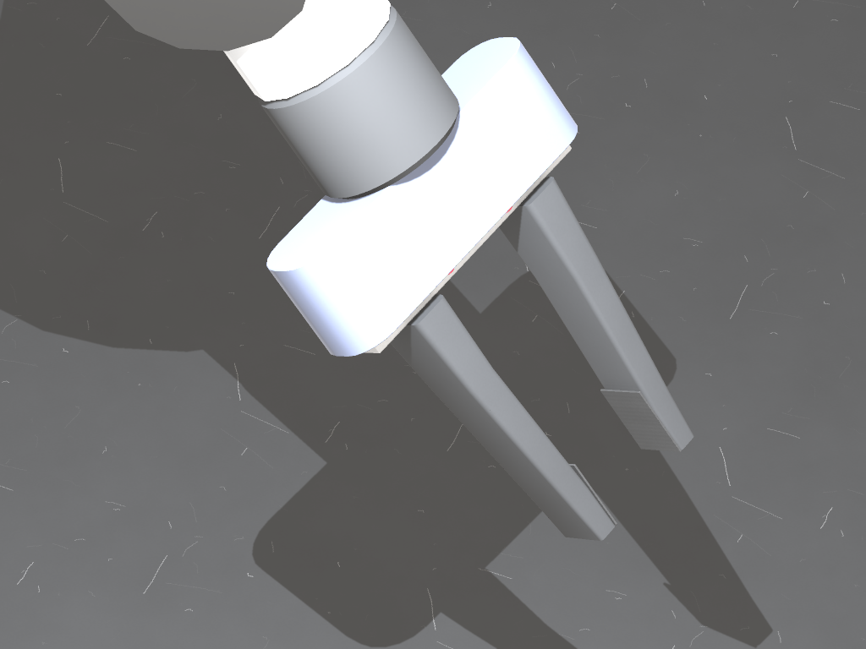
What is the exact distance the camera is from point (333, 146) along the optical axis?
4.677ft

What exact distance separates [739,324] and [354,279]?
44.0cm

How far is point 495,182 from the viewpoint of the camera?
1461mm

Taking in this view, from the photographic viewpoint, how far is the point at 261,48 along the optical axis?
140.9cm

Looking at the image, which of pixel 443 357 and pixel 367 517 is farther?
pixel 367 517

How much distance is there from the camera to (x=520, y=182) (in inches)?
57.79

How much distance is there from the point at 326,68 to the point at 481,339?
425 mm

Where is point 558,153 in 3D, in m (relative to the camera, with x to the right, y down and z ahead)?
(0.046, -0.062, 1.477)

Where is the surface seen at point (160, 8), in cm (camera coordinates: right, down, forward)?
(-9.4, -10.9, 139.6)

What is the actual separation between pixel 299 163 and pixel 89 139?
0.10 metres

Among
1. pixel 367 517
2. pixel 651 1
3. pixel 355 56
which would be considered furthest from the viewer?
pixel 651 1

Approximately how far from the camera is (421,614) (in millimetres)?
1708

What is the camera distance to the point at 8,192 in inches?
73.78

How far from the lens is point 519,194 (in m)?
1.47

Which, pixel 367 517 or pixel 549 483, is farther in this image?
pixel 367 517

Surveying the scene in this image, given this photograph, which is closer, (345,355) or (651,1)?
(345,355)

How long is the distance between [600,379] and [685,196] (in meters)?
0.38

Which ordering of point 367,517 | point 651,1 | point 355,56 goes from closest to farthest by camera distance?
point 355,56
point 367,517
point 651,1

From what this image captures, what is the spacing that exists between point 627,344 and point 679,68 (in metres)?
0.47

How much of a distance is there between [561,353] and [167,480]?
0.19m

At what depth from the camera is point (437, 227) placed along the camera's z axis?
1.45 metres

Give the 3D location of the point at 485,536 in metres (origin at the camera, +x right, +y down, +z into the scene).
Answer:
(0.022, 0.091, 1.740)

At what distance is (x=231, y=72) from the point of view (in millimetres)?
1937
